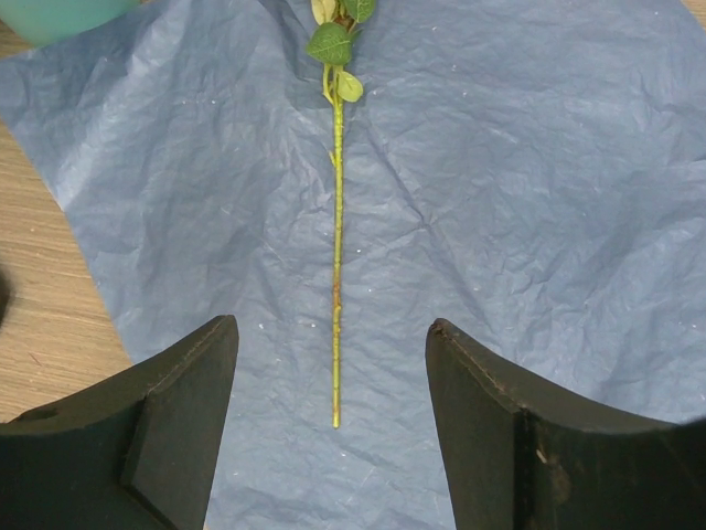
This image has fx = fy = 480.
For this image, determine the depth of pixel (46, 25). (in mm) 348
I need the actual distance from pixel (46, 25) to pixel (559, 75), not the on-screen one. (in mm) 401
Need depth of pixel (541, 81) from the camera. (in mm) 395
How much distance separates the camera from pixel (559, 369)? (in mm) 357
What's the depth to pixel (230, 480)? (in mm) 362
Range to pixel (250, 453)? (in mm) 364
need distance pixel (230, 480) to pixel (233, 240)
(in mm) 189
